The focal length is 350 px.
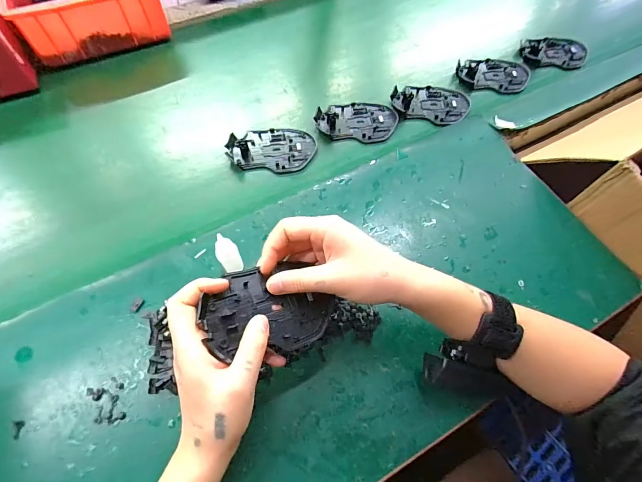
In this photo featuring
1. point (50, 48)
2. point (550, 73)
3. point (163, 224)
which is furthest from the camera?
point (550, 73)

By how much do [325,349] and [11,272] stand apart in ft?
1.176

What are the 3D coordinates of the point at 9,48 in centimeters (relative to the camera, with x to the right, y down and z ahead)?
(-41.1, -25.4, 45.6)

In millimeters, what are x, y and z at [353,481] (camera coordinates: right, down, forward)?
(28, 210, 303)

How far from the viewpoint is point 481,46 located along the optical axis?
0.581 m

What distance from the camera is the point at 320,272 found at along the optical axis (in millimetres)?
279

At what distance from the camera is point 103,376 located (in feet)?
1.081

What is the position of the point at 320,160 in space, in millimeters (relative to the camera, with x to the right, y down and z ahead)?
(0, -107, 463)

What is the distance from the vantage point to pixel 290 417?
32.1 centimetres

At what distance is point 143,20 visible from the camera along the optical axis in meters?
0.521

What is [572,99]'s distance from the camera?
0.523 m

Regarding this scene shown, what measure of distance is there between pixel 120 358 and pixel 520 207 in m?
0.482

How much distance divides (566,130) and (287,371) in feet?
1.890

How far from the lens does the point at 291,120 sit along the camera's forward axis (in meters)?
0.492

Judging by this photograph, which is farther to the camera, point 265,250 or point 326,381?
point 326,381

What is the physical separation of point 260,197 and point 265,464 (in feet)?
0.919

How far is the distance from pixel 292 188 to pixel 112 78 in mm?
350

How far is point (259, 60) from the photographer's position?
0.556 metres

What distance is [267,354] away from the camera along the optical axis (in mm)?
299

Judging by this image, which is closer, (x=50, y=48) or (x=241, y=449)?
(x=241, y=449)

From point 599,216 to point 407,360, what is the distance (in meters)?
0.300

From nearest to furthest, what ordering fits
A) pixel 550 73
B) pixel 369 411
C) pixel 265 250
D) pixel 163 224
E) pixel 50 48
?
pixel 265 250 < pixel 369 411 < pixel 163 224 < pixel 50 48 < pixel 550 73

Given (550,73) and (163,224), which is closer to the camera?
(163,224)
